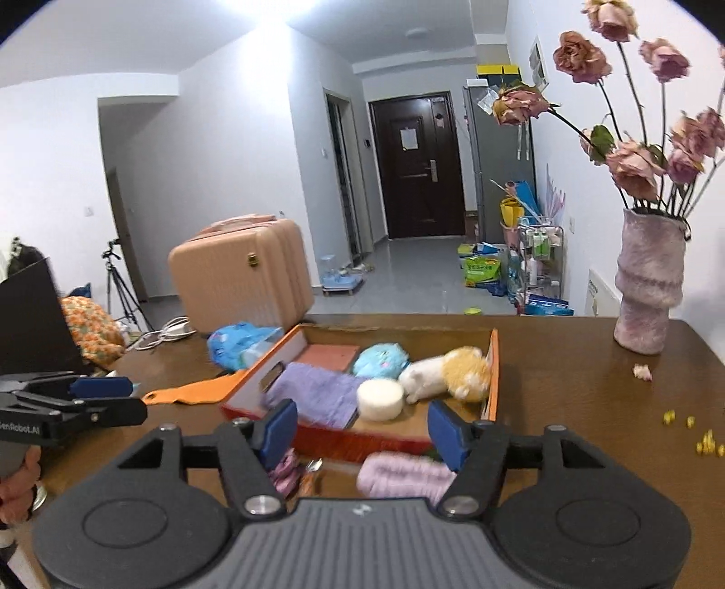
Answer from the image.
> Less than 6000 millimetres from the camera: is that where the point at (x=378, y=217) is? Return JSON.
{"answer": true}
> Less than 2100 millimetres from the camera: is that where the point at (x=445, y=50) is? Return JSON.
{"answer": false}
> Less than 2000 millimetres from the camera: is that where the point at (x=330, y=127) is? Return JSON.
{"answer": false}
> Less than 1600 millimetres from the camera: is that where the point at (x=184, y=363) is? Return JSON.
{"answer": true}
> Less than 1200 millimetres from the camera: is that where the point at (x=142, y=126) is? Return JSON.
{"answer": false}
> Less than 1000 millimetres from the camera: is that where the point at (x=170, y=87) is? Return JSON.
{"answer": false}
